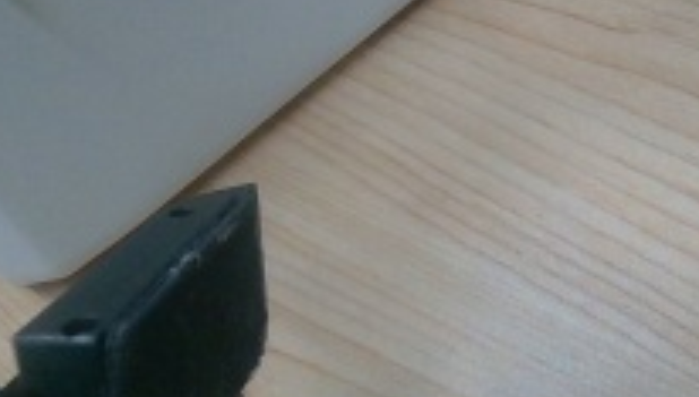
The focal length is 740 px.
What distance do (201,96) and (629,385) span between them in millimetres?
108

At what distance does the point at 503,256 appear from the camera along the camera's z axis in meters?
0.150

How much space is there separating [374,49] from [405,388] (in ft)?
0.350

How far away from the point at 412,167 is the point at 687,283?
0.223 ft

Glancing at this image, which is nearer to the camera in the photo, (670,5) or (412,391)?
(412,391)

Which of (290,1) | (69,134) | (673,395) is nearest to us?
(673,395)

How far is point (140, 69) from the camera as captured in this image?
155 millimetres

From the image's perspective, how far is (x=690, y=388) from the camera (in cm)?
12.1

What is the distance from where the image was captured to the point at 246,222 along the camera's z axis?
3.62 inches

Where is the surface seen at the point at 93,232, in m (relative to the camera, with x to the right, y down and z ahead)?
(-0.052, 0.007, 0.165)

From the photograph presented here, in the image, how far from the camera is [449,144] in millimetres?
176

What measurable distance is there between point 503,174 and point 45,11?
0.312 ft

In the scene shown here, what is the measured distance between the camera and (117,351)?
6.6 centimetres

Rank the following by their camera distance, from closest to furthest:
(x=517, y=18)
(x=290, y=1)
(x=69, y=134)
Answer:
(x=69, y=134), (x=290, y=1), (x=517, y=18)

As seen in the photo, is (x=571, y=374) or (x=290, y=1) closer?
(x=571, y=374)

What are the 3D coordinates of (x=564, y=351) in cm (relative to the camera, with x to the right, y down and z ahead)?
(4.0, 2.8, 13.2)

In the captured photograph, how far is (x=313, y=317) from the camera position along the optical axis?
15.1 cm

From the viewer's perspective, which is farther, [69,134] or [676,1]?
[676,1]

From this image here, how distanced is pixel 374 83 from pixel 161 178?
0.061 metres

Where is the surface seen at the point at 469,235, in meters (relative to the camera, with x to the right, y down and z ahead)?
(0.026, 0.008, 0.156)

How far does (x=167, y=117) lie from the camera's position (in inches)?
6.51

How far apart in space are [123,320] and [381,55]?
0.151 metres

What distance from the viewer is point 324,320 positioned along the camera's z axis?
15.0cm
